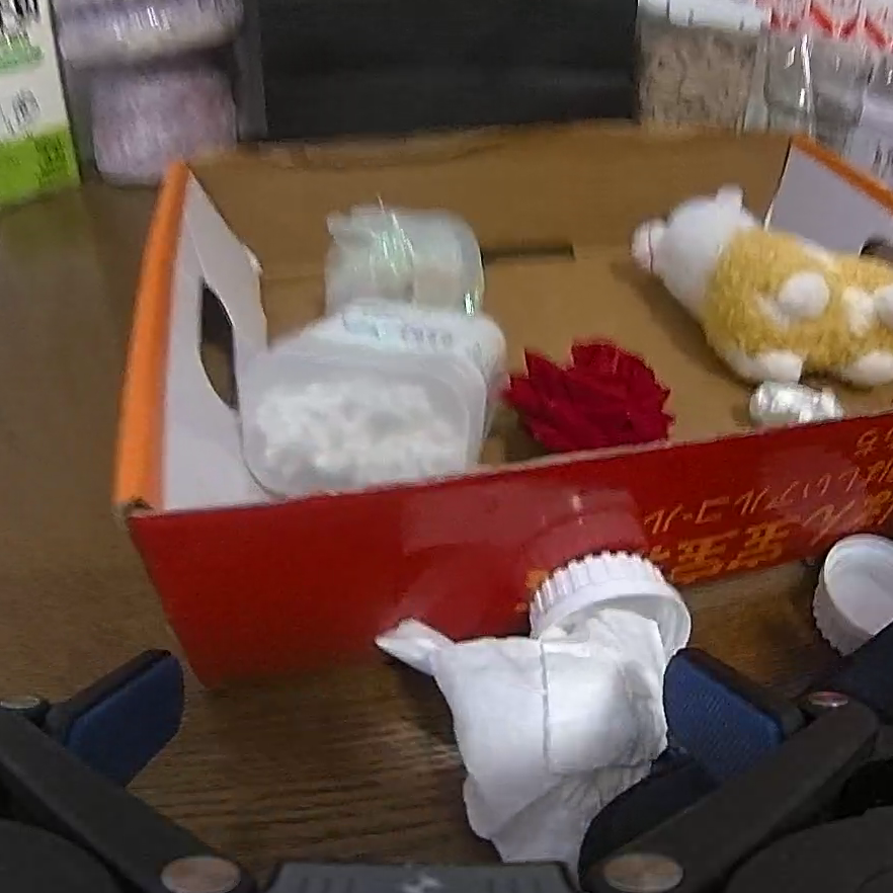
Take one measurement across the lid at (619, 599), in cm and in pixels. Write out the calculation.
True size ≈ 3.8 cm
Opposite edges: (539, 587), (689, 611)
Apparent size = √((689 - 539)² + (611 - 587)²) = 152 px
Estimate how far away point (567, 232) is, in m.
0.370
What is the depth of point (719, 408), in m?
0.282
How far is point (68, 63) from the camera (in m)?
0.442
